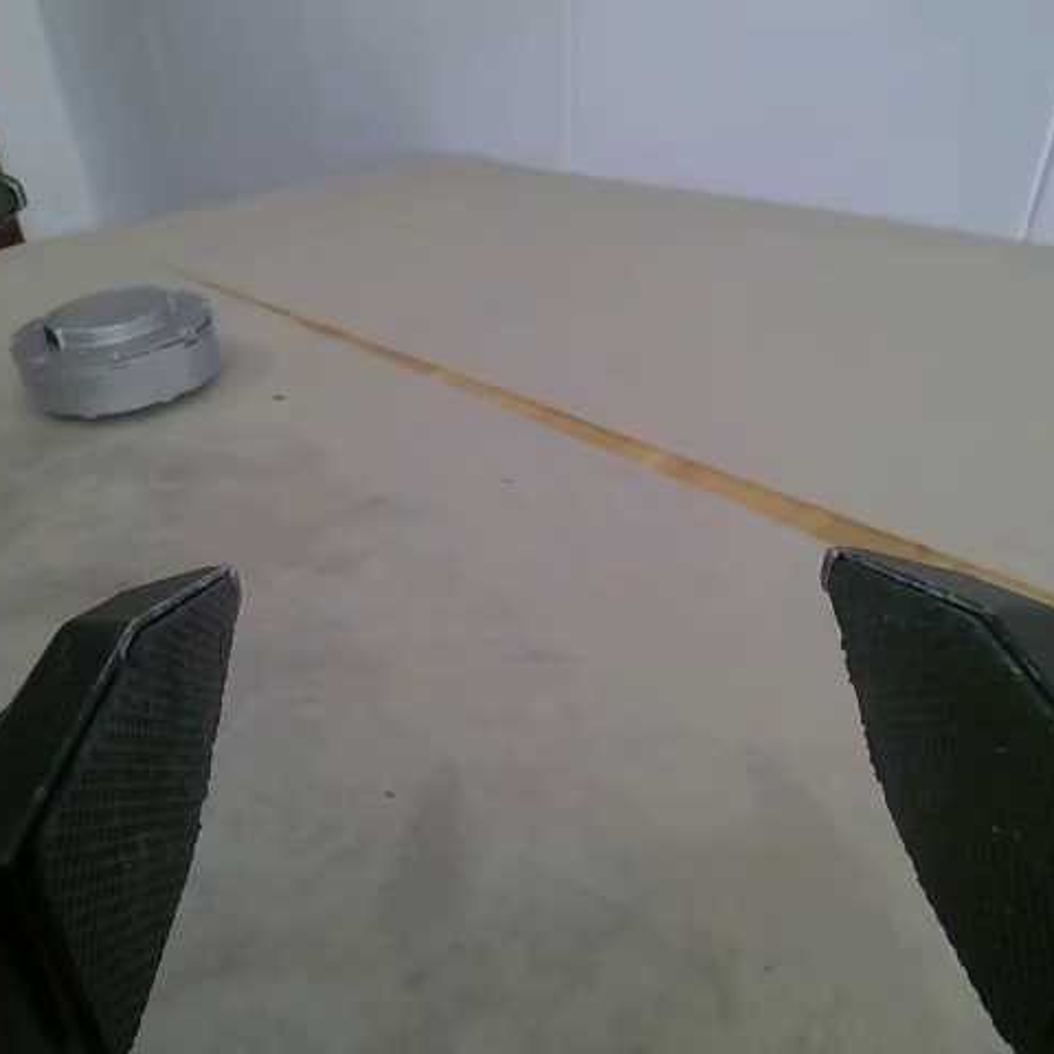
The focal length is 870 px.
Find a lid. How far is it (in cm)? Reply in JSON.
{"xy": [113, 354], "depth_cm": 34.7}
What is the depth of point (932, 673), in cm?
8.0
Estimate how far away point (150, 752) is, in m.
0.075
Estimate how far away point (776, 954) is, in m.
0.138
